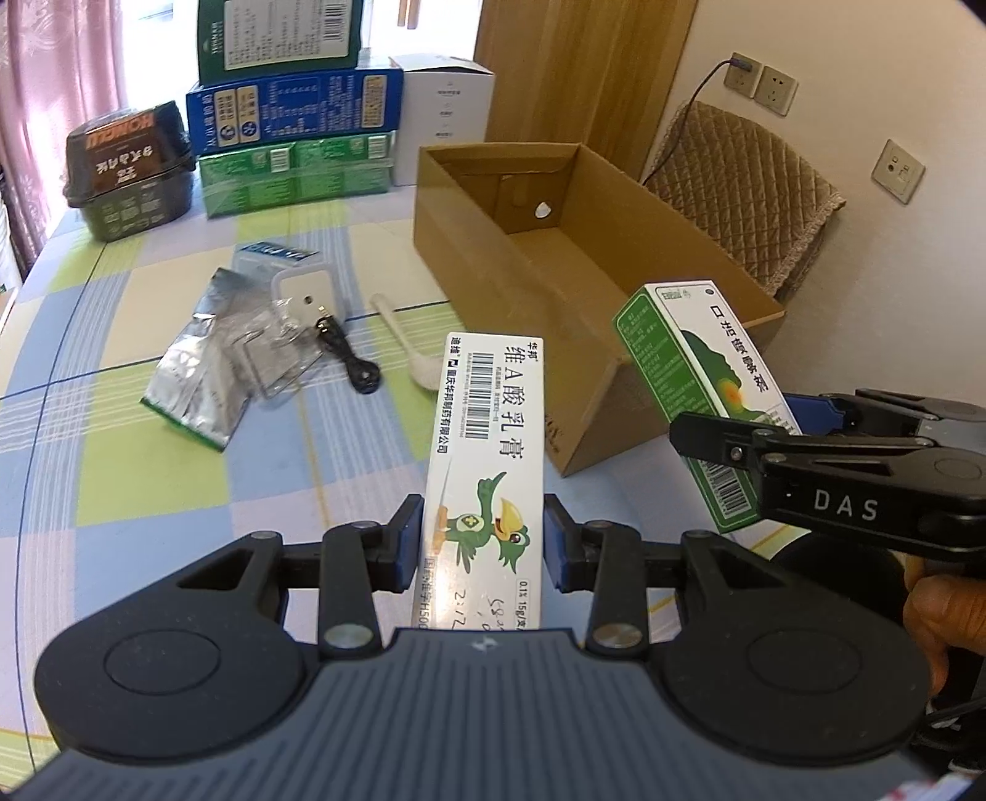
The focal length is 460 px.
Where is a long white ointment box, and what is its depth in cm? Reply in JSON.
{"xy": [493, 432], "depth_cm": 15.0}
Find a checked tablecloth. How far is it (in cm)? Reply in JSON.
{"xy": [154, 493], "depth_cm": 27.5}
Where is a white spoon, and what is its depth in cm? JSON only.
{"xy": [407, 345], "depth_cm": 40.4}
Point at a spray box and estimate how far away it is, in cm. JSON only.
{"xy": [697, 382], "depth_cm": 18.1}
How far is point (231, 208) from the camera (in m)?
0.503
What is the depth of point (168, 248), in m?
0.457
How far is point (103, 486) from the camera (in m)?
0.265
